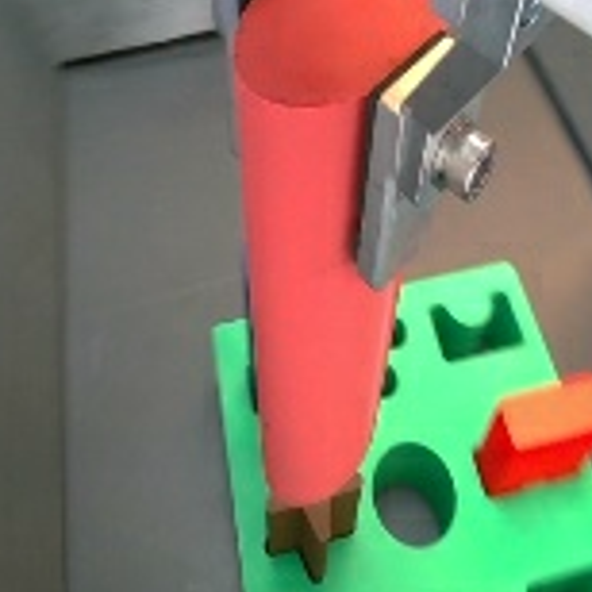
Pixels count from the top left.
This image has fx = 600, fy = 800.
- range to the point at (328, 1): 0.143 m
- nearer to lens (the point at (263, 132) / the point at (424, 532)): the point at (263, 132)
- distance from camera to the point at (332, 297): 0.163 m
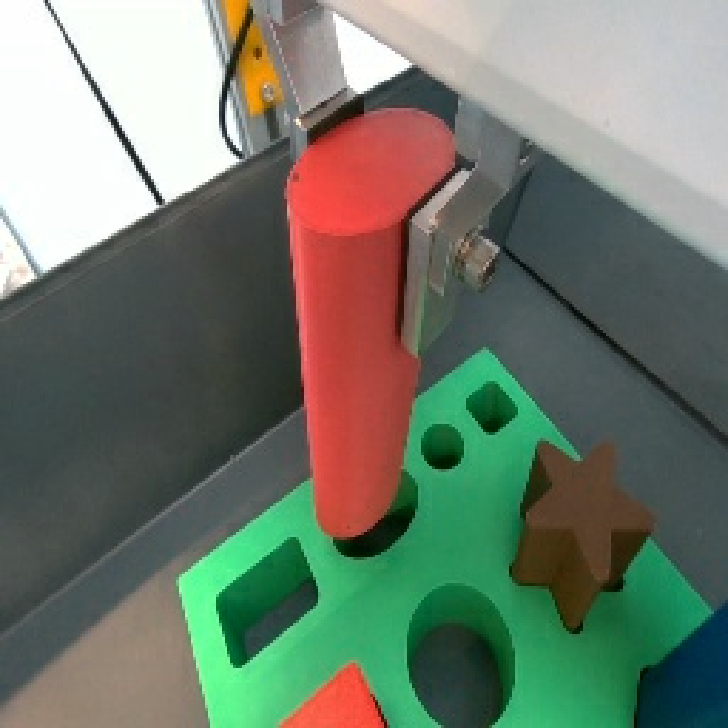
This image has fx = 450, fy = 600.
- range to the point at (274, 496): 0.331 m
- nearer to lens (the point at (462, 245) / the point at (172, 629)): the point at (462, 245)
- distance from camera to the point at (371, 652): 0.224 m
